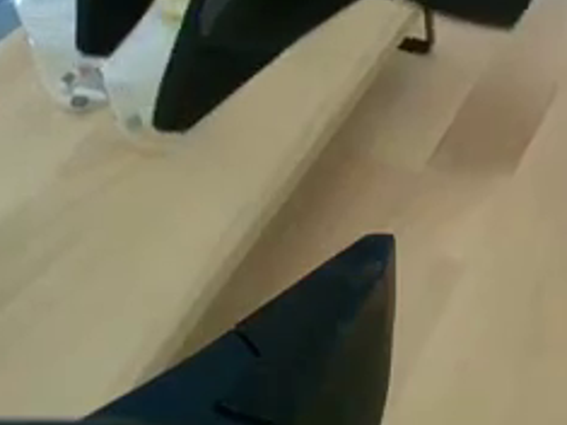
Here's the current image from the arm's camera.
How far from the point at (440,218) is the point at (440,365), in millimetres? 86 mm.
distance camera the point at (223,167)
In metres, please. 0.387 m.
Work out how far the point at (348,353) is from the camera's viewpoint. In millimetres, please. 75 mm.
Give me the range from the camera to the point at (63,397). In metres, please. 0.321 m.
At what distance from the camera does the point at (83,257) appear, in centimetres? 36.3 cm.
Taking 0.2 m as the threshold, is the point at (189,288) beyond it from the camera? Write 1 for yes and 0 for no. 1
